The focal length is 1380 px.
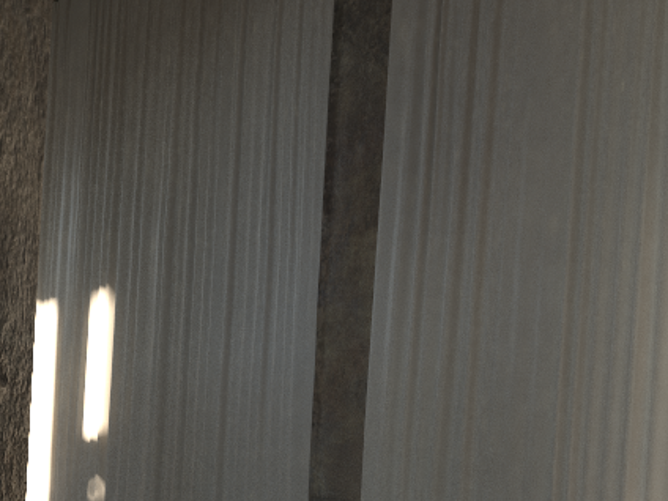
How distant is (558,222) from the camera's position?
42.1 ft

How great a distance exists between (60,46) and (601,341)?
11.1 m

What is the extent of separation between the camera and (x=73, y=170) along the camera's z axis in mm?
19882

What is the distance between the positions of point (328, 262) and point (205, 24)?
3.99 m

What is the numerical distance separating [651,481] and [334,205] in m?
5.49

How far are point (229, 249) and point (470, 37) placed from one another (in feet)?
13.3

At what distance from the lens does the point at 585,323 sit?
1235cm

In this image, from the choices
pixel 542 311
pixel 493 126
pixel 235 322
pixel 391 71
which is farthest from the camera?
pixel 235 322

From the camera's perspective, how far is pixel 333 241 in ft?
50.9

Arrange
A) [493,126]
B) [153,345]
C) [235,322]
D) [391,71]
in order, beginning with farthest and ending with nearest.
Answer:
[153,345] → [235,322] → [391,71] → [493,126]

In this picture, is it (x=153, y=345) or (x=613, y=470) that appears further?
(x=153, y=345)

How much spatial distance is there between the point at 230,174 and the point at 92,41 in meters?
4.08

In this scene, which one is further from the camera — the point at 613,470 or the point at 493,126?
the point at 493,126

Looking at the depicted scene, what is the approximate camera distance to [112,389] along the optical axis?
714 inches

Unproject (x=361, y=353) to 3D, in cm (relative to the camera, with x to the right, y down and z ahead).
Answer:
(29, 108, 1482)

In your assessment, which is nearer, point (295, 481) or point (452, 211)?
point (452, 211)

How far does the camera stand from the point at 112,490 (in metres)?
17.8

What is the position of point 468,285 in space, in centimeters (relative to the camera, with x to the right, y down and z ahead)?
(129, 35, 1359)

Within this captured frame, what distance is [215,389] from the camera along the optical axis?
16485 millimetres

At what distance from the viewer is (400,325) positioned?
559 inches

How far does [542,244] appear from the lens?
12917mm

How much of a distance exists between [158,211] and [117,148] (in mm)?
1421

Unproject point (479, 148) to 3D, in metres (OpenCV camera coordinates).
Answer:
(1.38, -0.93, 13.74)
